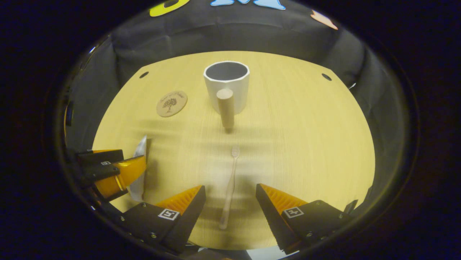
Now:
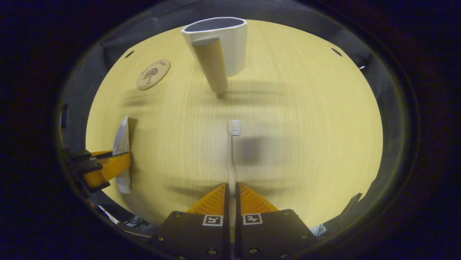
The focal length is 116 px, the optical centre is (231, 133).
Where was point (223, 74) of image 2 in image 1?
[232, 116]
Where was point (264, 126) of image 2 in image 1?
[259, 152]
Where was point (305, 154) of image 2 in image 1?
[291, 172]
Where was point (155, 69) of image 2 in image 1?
[174, 100]
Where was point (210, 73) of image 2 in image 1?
[224, 116]
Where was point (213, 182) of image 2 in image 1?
[220, 193]
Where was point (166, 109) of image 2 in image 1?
[185, 136]
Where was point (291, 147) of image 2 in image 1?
[279, 167]
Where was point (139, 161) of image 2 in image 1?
[155, 175]
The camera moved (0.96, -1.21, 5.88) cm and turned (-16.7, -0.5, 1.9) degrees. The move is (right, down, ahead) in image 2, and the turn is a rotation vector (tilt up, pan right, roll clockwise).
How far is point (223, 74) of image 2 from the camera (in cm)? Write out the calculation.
Match in image 1: (232, 116)
Lens distortion: too large to triangulate
Estimated depth ≈ 10.4 cm
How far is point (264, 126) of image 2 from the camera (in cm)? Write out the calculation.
Match in image 1: (259, 152)
Lens distortion: small
With the camera's turn undone = (259, 152) rotated by (16.7, 0.5, -1.9) degrees = (260, 117)
Parallax in y = 117 - 126 = -9 px, too small to triangulate
Estimated depth ≈ 14.8 cm
